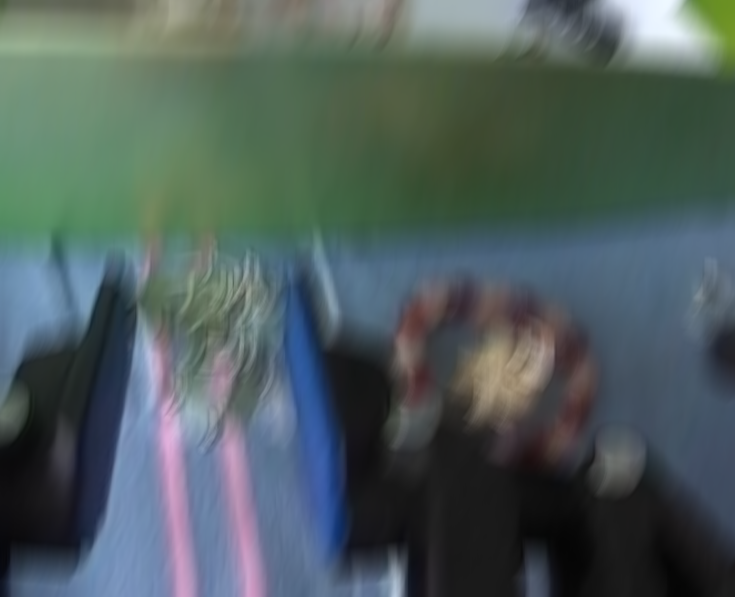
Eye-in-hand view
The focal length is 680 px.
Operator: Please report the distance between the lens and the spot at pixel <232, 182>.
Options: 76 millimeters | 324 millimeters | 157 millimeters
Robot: 157 millimeters
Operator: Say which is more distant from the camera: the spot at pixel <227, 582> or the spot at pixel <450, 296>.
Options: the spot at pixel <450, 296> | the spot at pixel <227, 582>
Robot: the spot at pixel <450, 296>
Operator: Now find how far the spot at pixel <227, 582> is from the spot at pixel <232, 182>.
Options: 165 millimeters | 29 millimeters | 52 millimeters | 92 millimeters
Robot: 92 millimeters
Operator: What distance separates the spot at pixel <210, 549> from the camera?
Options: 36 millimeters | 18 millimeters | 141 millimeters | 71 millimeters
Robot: 141 millimeters
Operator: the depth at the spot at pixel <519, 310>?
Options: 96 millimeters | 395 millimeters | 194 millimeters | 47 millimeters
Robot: 194 millimeters
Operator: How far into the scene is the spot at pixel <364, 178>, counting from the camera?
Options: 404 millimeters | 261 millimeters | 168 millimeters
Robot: 168 millimeters
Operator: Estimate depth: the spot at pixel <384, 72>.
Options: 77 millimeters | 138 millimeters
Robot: 138 millimeters
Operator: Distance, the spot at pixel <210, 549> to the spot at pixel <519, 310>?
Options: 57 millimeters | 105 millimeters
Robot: 105 millimeters
